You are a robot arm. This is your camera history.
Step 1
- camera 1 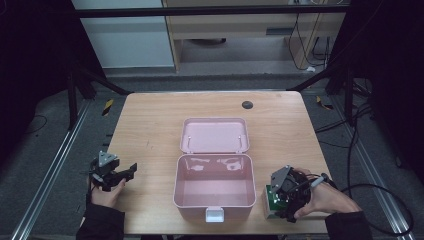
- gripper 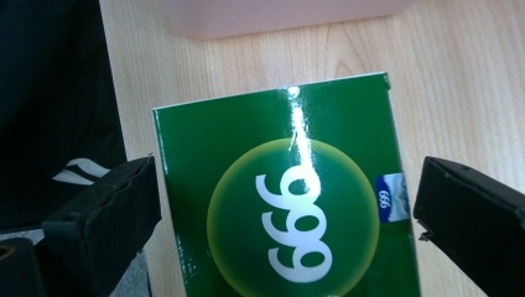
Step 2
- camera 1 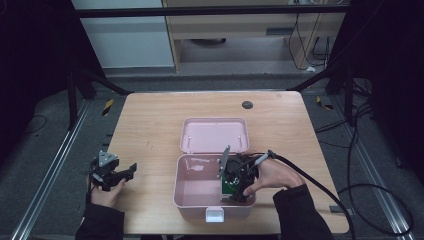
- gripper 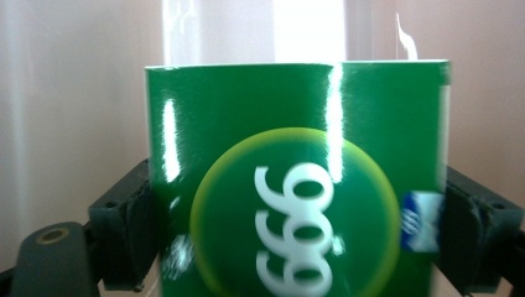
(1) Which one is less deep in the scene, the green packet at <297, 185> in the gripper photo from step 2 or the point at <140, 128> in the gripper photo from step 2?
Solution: the green packet at <297, 185> in the gripper photo from step 2
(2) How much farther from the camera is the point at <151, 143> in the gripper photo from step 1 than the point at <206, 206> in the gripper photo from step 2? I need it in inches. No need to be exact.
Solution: 3 in
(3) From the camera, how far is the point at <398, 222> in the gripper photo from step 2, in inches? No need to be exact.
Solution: 3 in
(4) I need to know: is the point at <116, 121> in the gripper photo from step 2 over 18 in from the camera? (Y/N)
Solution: N
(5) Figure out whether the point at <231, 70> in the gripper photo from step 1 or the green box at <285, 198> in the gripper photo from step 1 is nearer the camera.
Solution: the green box at <285, 198> in the gripper photo from step 1
